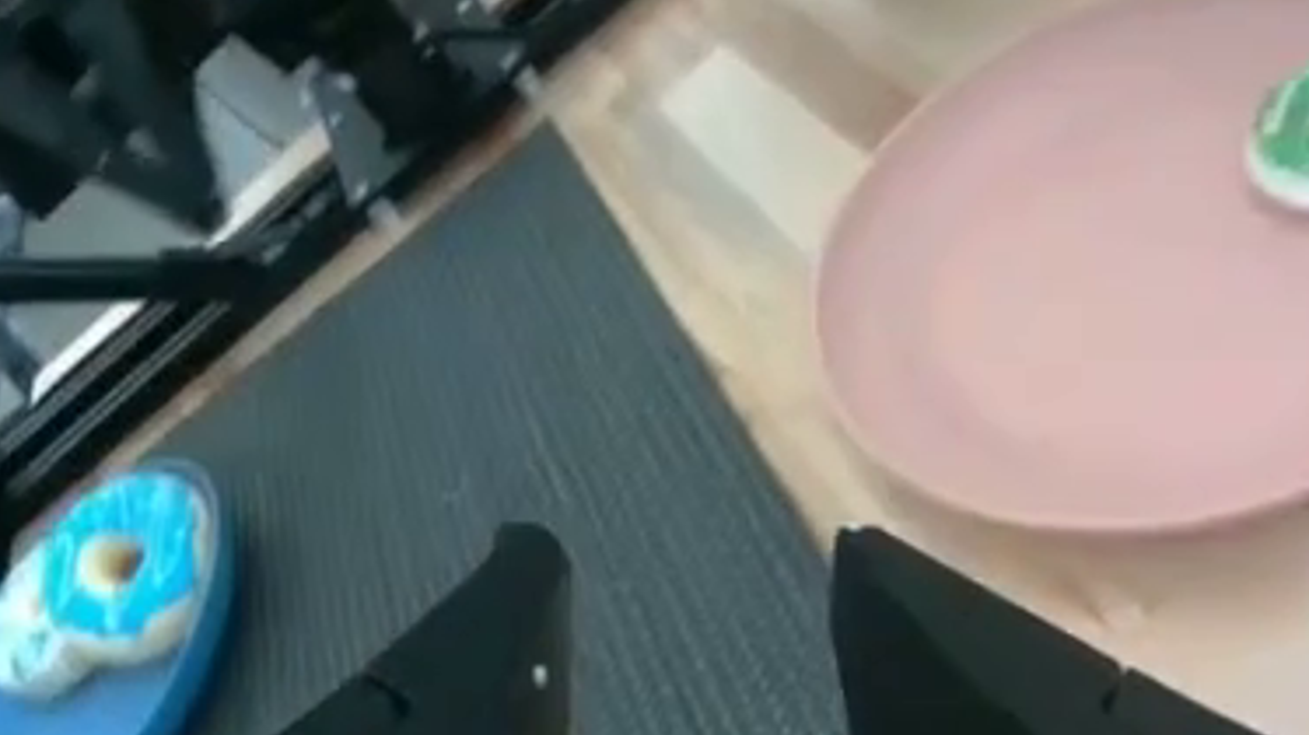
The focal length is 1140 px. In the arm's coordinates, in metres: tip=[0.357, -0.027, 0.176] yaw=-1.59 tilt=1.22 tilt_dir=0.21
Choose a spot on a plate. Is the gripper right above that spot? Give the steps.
Plate: pixel (1139, 351)
Going straight down, the gripper lands: below the picture
Offset right in the picture: about 0.051 m
Offset up in the picture: about 0.160 m
Picture right, in the arm's axes = (cos(yaw), sin(yaw)) = (cos(-1.59), sin(-1.59)) = (-0.019, -1.000)
Picture up, in the arm's axes = (-sin(yaw), cos(yaw)) = (1.000, -0.019)
Move = offset right * picture right + offset up * picture up = 0.051 * (-0.019, -1.000) + 0.160 * (1.000, -0.019) = (0.159, -0.054) m
New position = tip + move = (0.357, -0.027) + (0.159, -0.054) = (0.516, -0.081) m
Distance to move = sqrt(0.159^2 + (-0.054)^2) = 0.168 m
Lined up (within 0.02 m)? 0.168 >= 0.02, so no
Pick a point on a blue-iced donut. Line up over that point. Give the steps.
Blue-iced donut: pixel (138, 530)
Going straight down, the gripper lands: below the picture
Offset right in the picture: about -0.346 m
Offset up in the picture: about 0.245 m
Picture right, in the arm's axes = (cos(yaw), sin(yaw)) = (cos(-1.59), sin(-1.59)) = (-0.019, -1.000)
Picture up, in the arm's axes = (-sin(yaw), cos(yaw)) = (1.000, -0.019)
Move = offset right * picture right + offset up * picture up = -0.346 * (-0.019, -1.000) + 0.245 * (1.000, -0.019) = (0.252, 0.341) m
New position = tip + move = (0.357, -0.027) + (0.252, 0.341) = (0.609, 0.314) m
Distance to move = sqrt(0.252^2 + 0.341^2) = 0.424 m
Already lined up (within 0.02 m)? 0.424 >= 0.02, so no
